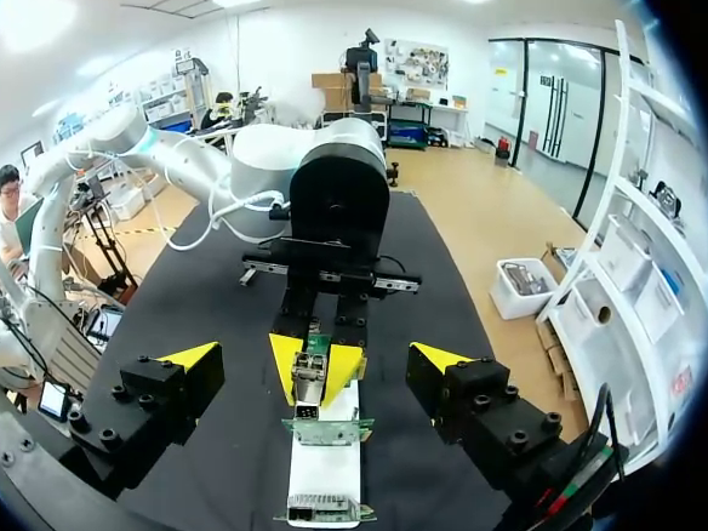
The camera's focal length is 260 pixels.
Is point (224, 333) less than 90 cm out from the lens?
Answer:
yes
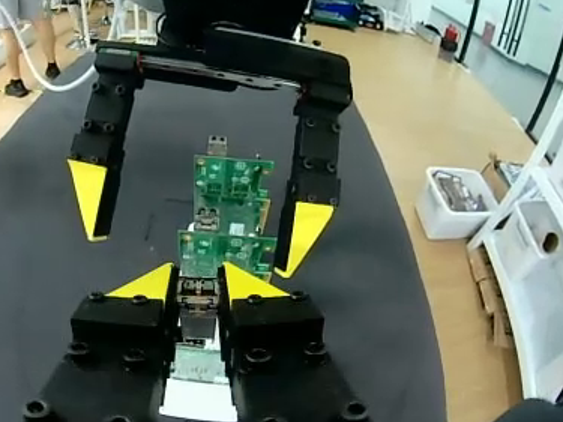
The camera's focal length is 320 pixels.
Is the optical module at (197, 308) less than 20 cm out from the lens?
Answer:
yes
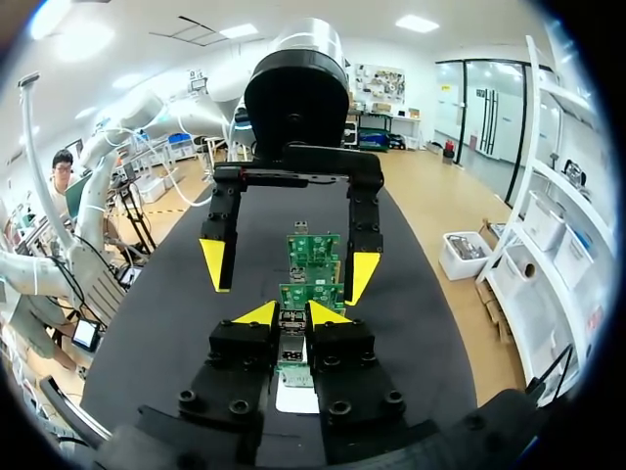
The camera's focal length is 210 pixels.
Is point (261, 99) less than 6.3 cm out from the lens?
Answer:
no
